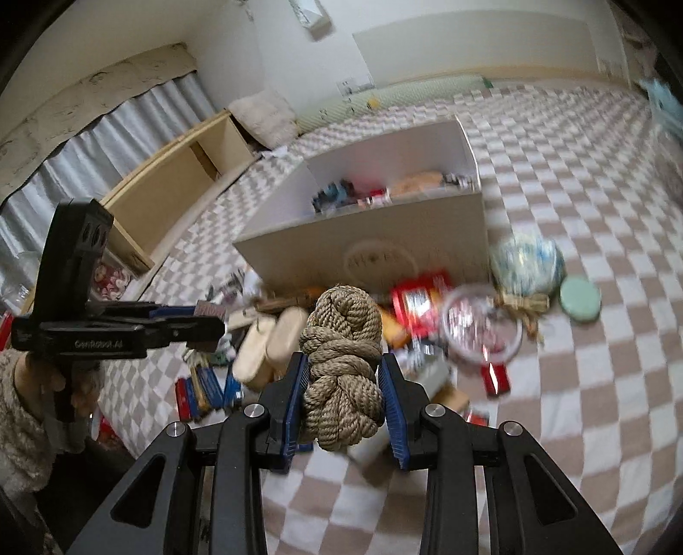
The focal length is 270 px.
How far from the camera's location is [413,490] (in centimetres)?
14.7

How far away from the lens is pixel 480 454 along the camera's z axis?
5.8cm

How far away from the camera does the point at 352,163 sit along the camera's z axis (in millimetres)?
473

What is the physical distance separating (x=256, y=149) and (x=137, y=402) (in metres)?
1.16

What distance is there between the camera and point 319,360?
102mm

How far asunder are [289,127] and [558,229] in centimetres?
116.3

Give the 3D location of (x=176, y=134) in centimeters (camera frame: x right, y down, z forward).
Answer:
(-82.7, -73.6, 100.5)

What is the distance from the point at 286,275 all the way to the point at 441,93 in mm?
1008

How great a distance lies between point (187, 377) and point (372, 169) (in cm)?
47.6

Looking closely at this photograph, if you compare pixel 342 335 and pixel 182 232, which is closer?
pixel 342 335

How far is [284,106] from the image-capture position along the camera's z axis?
43.33 inches

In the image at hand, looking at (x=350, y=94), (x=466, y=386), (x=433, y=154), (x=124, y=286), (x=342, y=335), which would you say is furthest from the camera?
(x=350, y=94)

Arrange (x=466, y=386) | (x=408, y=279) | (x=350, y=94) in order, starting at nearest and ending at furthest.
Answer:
1. (x=466, y=386)
2. (x=408, y=279)
3. (x=350, y=94)

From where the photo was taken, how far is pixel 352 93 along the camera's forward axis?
3.495ft

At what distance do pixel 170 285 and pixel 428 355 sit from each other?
0.64 m

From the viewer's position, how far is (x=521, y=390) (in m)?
0.17

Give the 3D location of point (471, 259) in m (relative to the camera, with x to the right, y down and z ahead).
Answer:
(0.130, -0.019, 0.242)

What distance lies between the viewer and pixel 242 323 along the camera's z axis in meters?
0.34

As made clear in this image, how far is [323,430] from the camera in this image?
0.286 ft

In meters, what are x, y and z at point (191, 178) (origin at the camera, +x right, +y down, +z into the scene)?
(-0.717, -0.485, 1.068)

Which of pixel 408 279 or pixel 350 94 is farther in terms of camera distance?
pixel 350 94

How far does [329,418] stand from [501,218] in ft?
1.14

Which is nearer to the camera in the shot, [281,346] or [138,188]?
[281,346]
